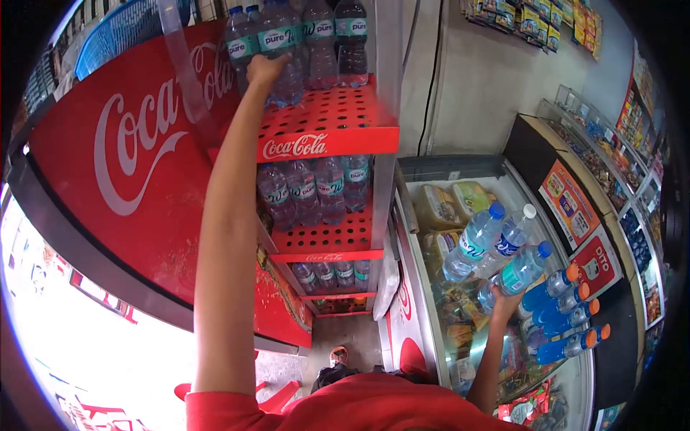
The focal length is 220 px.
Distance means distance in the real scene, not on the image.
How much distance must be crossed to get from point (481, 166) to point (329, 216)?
74.2cm

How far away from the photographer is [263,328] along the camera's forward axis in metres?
0.580

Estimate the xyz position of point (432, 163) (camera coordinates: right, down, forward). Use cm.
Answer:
(39.4, -22.1, 89.5)

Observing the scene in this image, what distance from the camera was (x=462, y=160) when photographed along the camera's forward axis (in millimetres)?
867

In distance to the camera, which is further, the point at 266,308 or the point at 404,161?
the point at 404,161

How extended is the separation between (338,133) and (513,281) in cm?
45.4

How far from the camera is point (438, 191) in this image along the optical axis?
34.82 inches

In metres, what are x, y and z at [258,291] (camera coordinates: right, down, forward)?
(-0.244, 0.228, 0.588)

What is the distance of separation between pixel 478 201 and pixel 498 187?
0.212m

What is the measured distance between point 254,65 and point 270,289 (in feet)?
2.119

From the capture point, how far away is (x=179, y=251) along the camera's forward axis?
0.961 ft

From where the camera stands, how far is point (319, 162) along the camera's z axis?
0.557 metres

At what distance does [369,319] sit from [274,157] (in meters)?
1.205

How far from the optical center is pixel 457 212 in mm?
802

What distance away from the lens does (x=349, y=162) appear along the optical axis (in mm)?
601

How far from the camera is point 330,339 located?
3.998 feet

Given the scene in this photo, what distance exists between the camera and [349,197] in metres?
0.716

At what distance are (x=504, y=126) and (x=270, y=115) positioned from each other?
3.136 feet

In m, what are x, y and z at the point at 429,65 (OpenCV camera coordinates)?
(0.268, -0.456, 0.529)
